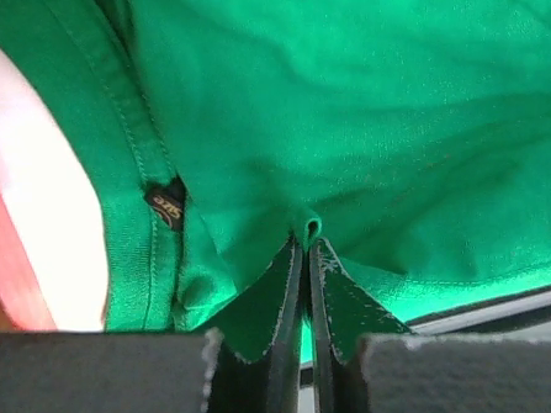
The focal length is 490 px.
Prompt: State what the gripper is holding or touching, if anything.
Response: The gripper is pinching a fold of green fabric between its fingertips.

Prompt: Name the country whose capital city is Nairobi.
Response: Kenya

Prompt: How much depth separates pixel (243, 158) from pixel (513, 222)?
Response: 3.3 cm.

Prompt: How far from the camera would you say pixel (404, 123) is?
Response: 16.9 cm.

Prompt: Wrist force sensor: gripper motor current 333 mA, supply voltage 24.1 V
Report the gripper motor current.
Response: 333 mA

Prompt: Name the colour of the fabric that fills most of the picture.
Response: Bright green

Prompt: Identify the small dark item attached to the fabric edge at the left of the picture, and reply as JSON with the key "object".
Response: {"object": "clothing label"}

